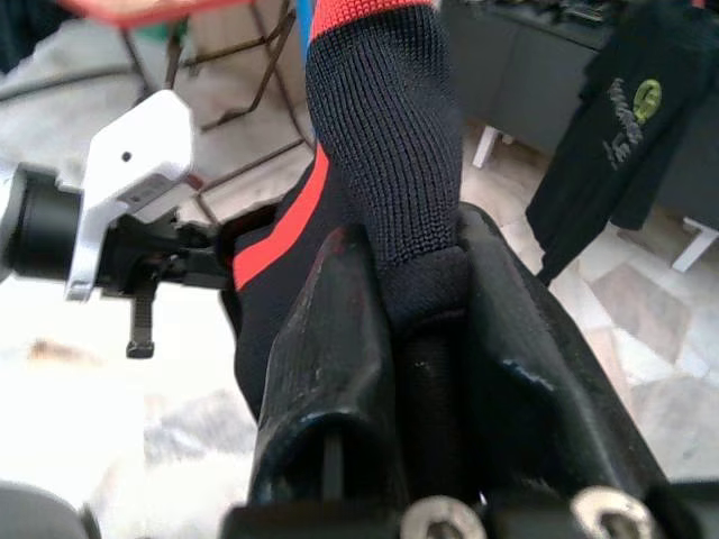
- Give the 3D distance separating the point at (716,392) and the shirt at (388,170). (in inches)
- 54.2 in
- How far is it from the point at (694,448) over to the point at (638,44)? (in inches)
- 34.4 in
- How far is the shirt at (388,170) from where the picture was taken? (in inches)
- 2.8 in
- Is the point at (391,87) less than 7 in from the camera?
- Yes
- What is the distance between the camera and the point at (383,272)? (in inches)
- 2.7 in
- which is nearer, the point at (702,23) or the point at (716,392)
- The point at (702,23)
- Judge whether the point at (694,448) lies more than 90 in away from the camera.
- No
